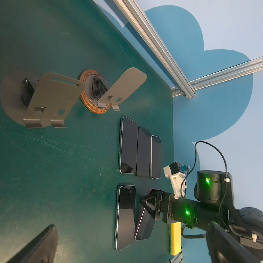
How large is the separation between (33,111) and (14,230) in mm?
160

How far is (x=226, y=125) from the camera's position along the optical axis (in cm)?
62.8

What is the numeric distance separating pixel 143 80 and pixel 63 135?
0.188m

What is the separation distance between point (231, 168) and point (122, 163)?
47.9 cm

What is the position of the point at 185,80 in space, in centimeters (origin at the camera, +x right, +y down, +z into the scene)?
(23.1, -19.6, 64.3)

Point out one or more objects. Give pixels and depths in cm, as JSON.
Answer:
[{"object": "yellow sponge", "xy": [175, 239], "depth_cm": 54.8}, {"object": "wooden disc", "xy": [88, 103], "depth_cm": 32.3}, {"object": "phone", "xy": [143, 224], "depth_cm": 41.9}]

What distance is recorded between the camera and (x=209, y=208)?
299 millimetres

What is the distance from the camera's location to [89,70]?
1.108 ft

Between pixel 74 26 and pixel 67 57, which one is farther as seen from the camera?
pixel 74 26

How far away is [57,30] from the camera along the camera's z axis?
0.992 ft

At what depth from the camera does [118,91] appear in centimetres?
30.1

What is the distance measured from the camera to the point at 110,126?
14.93 inches

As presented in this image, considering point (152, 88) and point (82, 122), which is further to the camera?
point (152, 88)

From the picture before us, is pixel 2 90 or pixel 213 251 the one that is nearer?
pixel 213 251

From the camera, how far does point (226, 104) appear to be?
0.643 meters

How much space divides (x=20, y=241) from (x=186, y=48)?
0.642m

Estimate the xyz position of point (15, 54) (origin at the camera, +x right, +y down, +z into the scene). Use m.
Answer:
(-0.178, -0.110, 0.238)

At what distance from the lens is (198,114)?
0.704m
